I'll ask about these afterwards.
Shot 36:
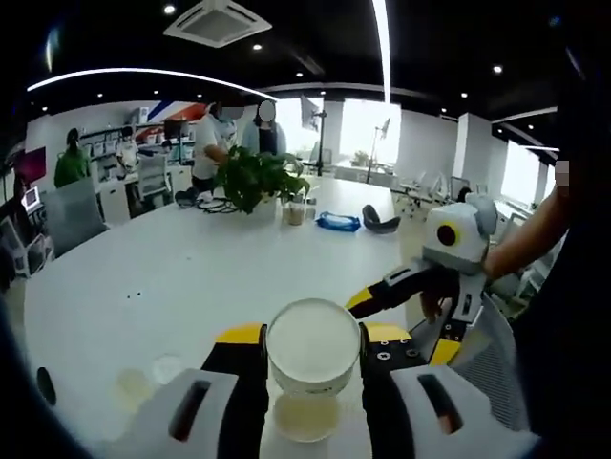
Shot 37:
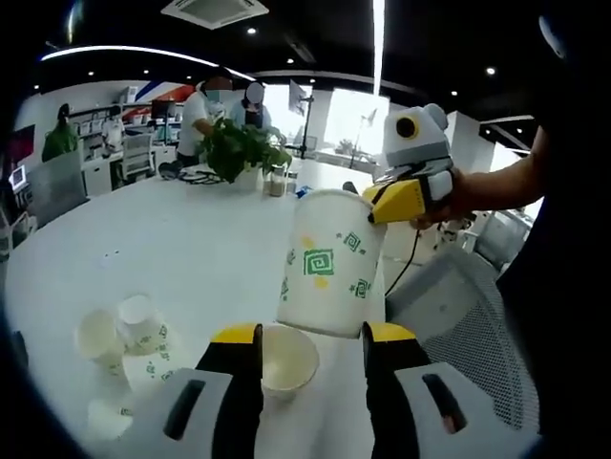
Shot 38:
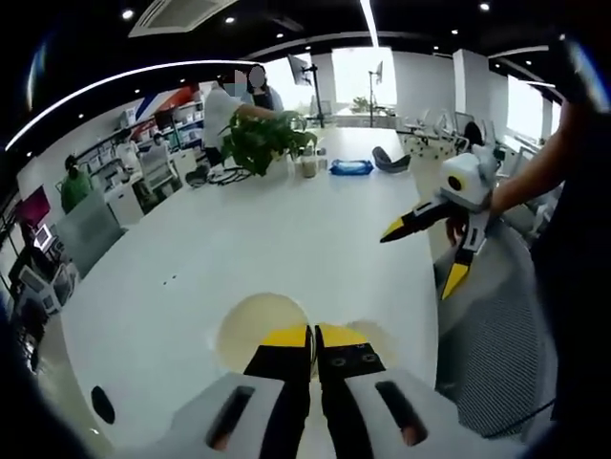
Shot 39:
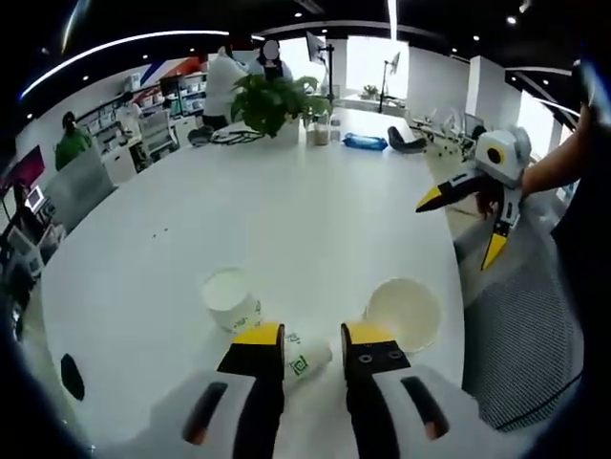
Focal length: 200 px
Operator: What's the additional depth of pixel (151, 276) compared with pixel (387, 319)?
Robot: 12.4 centimetres.
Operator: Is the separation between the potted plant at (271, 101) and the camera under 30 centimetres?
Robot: No.
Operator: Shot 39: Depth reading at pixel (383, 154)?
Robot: 70.5 centimetres.
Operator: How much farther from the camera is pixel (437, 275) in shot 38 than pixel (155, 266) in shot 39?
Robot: 6.4 centimetres.
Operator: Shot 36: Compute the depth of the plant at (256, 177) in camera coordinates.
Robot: 67.8 centimetres.
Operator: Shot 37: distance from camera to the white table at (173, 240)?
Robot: 42.1 centimetres.
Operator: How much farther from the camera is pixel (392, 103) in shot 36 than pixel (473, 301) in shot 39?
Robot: 413.0 centimetres.
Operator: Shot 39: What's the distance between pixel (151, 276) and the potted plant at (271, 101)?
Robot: 61.0 centimetres.
